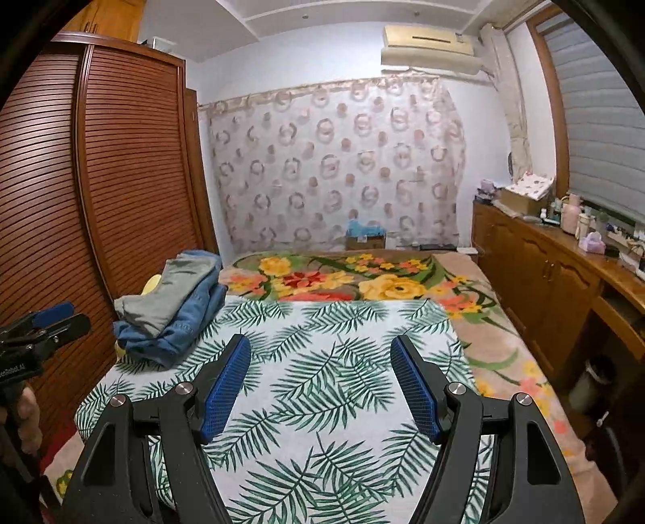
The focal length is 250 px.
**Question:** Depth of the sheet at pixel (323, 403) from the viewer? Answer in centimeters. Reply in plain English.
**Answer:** The distance between the lens and the sheet at pixel (323, 403) is 40.1 cm.

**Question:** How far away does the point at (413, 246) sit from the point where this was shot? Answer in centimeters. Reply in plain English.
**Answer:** Along the camera's viewing axis, the point at (413, 246) is 220.9 cm out.

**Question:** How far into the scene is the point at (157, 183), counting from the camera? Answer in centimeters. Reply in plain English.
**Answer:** The camera is separated from the point at (157, 183) by 96.3 cm.

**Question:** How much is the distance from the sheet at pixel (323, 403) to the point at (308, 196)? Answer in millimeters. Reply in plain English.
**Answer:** The 3D distance between the sheet at pixel (323, 403) and the point at (308, 196) comes to 2024 mm.

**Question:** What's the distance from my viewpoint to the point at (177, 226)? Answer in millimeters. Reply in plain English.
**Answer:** The depth of the point at (177, 226) is 1148 mm.

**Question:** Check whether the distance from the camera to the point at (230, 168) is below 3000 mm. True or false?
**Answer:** True

